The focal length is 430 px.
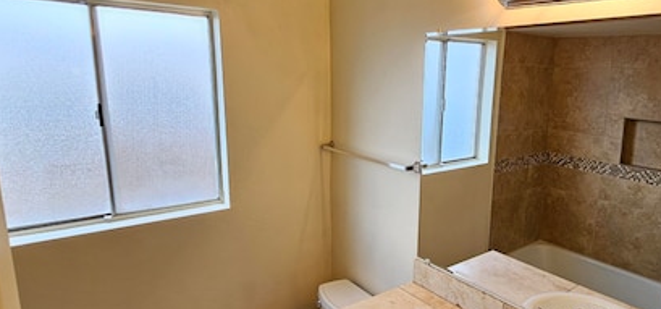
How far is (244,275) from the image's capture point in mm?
2267

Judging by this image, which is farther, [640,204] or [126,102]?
[126,102]

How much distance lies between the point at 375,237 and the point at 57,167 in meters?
1.39

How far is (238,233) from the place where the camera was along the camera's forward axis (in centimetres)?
222

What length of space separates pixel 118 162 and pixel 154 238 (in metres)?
0.37

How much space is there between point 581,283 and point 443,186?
0.64 metres

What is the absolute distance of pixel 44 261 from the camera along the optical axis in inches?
72.2

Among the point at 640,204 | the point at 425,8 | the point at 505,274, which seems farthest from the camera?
the point at 425,8

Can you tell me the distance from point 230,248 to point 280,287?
1.27ft

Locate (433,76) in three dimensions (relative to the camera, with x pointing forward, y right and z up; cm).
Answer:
(172, 43, 31)

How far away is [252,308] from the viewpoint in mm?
2319

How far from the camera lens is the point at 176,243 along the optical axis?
2.08 m

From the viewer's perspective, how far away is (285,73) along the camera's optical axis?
7.24 feet

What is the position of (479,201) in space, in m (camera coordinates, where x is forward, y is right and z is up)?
(1.54, 0.56, -0.18)

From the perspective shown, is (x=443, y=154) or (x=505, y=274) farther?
(x=443, y=154)

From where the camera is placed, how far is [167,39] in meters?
2.05

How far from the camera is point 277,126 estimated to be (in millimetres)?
2235

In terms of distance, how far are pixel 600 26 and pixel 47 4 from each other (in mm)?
1949

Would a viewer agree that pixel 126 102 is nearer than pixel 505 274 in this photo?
No

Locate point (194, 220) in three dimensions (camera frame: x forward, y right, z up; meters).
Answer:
(2.11, -0.62, -0.32)

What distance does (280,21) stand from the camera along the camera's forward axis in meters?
2.15

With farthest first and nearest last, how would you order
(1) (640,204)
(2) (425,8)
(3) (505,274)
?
(2) (425,8) → (3) (505,274) → (1) (640,204)

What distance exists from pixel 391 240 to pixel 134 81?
1339mm
